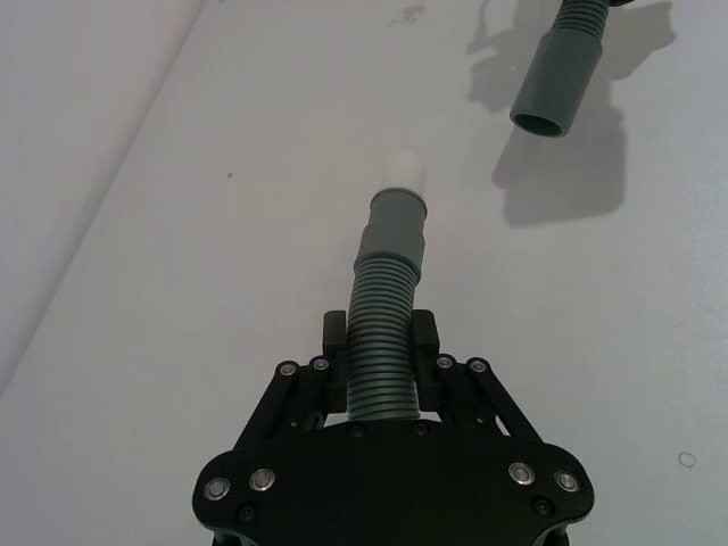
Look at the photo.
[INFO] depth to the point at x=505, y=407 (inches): 5.0
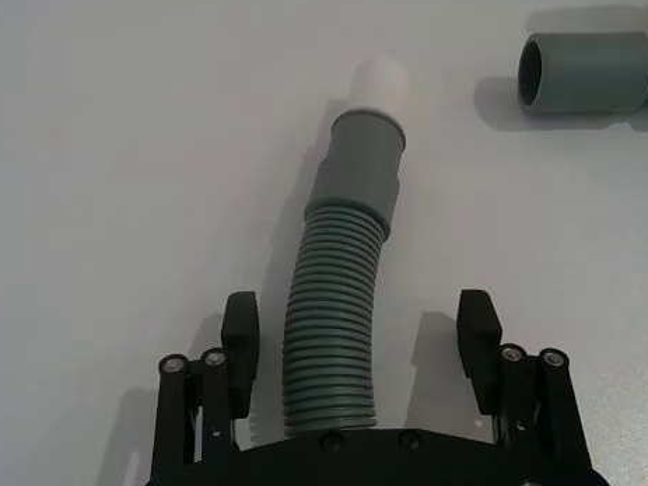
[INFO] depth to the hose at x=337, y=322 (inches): 6.0
